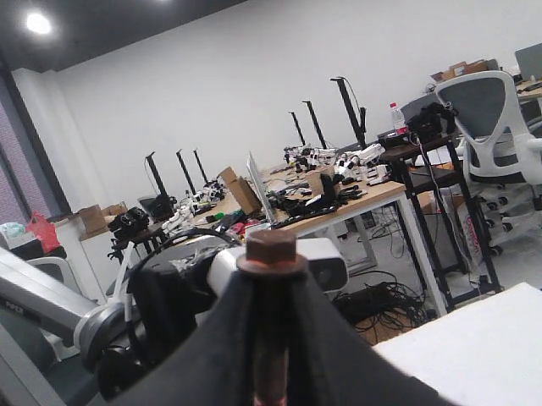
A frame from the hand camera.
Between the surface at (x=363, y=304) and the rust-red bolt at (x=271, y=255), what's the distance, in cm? 208.7
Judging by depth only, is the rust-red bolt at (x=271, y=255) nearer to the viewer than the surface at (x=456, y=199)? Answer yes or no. Yes
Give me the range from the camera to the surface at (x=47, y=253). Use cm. 319.6
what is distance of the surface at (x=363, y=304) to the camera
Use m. 2.061
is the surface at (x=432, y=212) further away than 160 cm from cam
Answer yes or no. Yes
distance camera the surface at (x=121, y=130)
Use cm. 462.9
